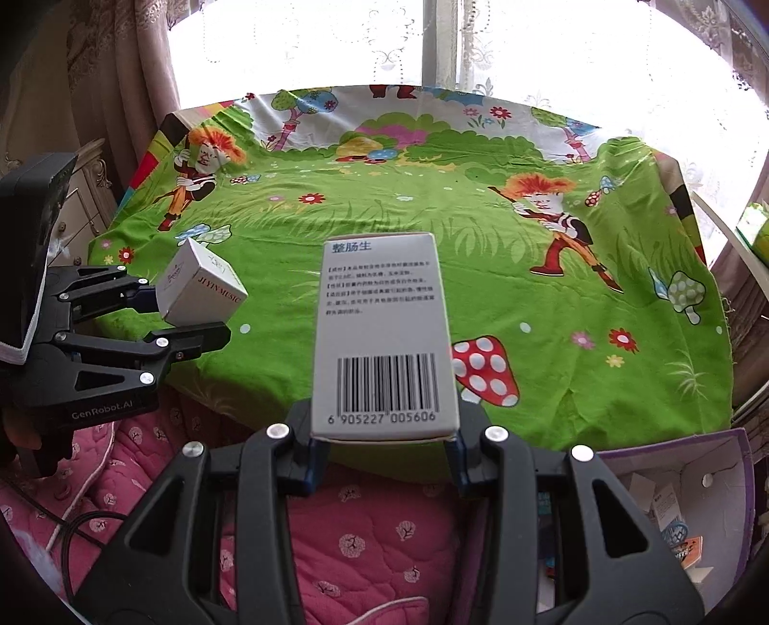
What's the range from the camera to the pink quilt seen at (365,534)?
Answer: 16 centimetres
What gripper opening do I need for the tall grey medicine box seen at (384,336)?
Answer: 4 centimetres
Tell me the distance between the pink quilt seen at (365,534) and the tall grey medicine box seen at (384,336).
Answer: 17 centimetres
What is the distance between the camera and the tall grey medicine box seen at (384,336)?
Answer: 8 centimetres
